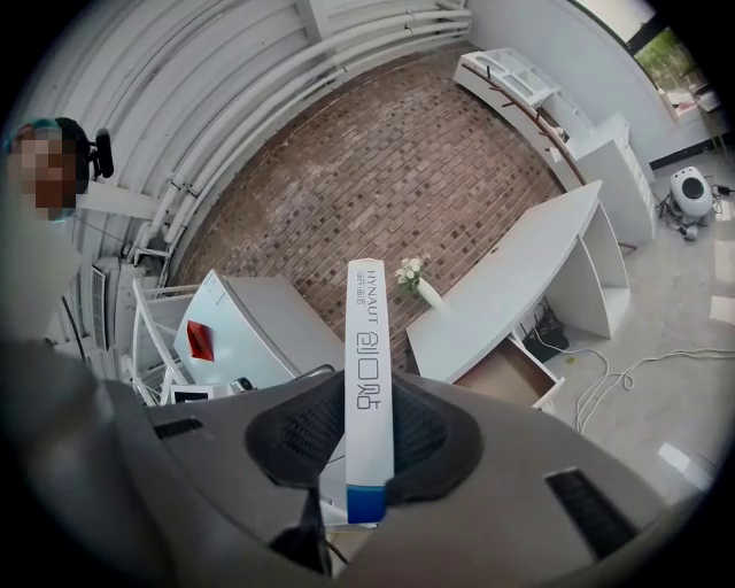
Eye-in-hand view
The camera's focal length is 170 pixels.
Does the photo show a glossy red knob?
No.
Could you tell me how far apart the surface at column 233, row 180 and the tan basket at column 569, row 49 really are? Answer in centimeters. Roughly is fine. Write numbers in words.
Not in the image.
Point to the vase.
column 423, row 285
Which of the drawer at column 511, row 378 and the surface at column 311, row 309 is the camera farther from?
The surface at column 311, row 309.
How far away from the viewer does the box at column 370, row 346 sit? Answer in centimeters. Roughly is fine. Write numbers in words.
Nine centimetres.
